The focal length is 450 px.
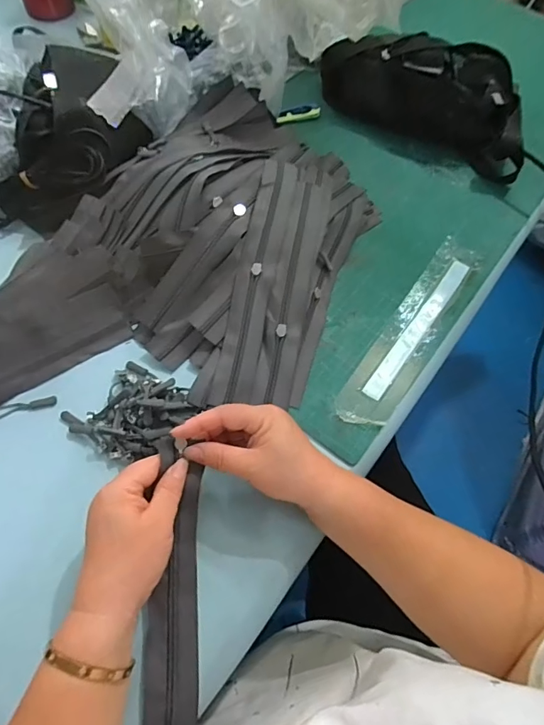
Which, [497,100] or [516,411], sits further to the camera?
[516,411]

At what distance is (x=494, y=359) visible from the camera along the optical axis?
127.9 centimetres

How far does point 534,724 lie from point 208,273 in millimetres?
416

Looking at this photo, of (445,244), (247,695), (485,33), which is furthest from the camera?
(485,33)

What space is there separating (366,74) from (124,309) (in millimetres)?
465

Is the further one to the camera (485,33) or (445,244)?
(485,33)

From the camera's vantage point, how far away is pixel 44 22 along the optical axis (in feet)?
2.459

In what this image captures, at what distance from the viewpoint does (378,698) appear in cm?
24.7

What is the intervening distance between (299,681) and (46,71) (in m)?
0.770

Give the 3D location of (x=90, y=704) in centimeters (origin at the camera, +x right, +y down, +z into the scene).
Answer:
(-11.4, 21.5, 28.2)

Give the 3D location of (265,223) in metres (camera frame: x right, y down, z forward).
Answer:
(-0.007, -0.148, 0.480)

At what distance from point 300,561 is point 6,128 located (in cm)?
58.9

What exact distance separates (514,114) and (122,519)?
0.675 meters

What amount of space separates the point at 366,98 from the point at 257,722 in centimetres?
72.3

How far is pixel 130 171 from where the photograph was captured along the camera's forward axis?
0.506m

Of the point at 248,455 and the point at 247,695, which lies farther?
the point at 247,695

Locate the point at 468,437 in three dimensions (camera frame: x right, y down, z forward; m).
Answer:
(0.538, 0.205, 1.224)

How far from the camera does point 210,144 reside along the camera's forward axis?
20.45 inches

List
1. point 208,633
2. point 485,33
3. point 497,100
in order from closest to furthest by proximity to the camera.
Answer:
1. point 208,633
2. point 497,100
3. point 485,33

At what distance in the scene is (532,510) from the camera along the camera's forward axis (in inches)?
39.42

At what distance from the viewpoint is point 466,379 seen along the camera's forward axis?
1.266 m

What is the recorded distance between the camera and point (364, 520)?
0.347 metres

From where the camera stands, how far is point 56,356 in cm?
45.7
